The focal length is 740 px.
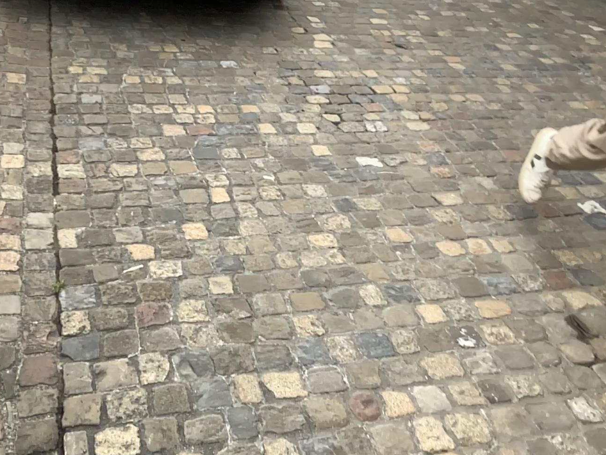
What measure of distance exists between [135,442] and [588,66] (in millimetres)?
3968

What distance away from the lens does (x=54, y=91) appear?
10.2ft

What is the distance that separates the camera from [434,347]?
2097 millimetres

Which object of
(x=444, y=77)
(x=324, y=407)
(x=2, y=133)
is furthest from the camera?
(x=444, y=77)

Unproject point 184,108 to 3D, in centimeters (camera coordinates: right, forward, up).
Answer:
(-51, 318, 51)

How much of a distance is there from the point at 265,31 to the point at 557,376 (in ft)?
9.04

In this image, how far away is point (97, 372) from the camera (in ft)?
5.97

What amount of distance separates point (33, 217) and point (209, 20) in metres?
2.25

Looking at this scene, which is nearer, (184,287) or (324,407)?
(324,407)

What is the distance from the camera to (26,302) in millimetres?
1982

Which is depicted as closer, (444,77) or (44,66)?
(44,66)

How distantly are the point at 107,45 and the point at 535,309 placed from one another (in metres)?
2.45

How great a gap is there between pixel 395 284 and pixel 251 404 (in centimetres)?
70

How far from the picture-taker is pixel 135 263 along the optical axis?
2220 mm

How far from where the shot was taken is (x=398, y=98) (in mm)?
3643

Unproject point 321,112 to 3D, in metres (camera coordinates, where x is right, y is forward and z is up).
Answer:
(0.08, 3.36, 0.52)

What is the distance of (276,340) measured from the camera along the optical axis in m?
2.02

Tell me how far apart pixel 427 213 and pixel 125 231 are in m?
1.09

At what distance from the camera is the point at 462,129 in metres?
3.43

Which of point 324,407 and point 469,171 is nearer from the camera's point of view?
point 324,407

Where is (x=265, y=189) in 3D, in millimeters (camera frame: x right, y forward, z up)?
(-136, 2697, 138)

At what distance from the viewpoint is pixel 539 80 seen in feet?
13.9

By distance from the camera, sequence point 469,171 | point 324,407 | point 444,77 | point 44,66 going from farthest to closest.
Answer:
point 444,77 → point 44,66 → point 469,171 → point 324,407
